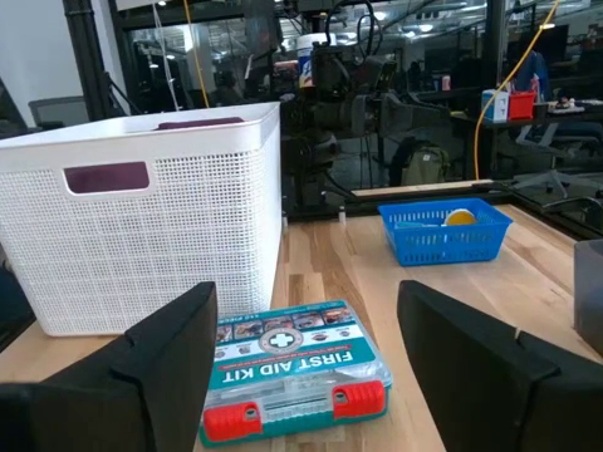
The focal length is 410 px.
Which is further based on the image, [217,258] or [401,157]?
[401,157]

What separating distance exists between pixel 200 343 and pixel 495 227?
0.516 metres

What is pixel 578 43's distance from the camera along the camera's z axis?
338.2cm

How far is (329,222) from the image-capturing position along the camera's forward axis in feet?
2.435

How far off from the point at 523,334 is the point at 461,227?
478 mm

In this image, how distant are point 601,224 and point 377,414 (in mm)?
549

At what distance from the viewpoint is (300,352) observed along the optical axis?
1.043ft

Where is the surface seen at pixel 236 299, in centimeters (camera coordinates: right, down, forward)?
(-6.8, 7.6, 42.2)

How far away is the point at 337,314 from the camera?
367 millimetres

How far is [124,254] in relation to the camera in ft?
1.315

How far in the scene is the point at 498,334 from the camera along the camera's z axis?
0.077 meters

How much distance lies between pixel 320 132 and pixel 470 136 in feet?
7.887

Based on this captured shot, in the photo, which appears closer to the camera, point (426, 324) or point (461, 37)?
point (426, 324)

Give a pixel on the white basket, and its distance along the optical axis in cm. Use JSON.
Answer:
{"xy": [145, 200], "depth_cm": 37.8}

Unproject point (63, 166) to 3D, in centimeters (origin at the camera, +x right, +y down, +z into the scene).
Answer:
(-22.0, -5.5, 36.5)

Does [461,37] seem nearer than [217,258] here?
No

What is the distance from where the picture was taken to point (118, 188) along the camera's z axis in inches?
14.81

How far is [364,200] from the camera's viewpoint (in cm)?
83.0
